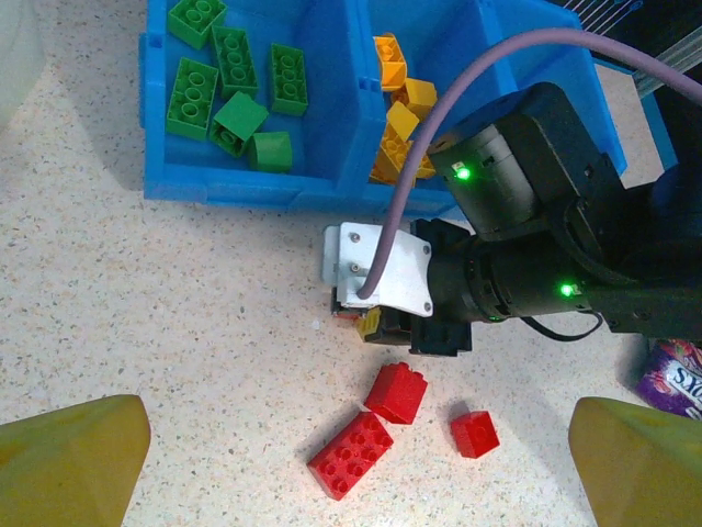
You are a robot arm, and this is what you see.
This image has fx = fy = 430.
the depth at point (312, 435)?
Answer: 33.8 cm
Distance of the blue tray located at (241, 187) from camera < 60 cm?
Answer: yep
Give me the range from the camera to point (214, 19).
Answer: 38.3 cm
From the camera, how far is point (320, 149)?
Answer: 36.8 cm
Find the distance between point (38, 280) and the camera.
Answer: 29.0 cm
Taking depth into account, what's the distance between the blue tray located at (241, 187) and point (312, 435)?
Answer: 20.0 cm
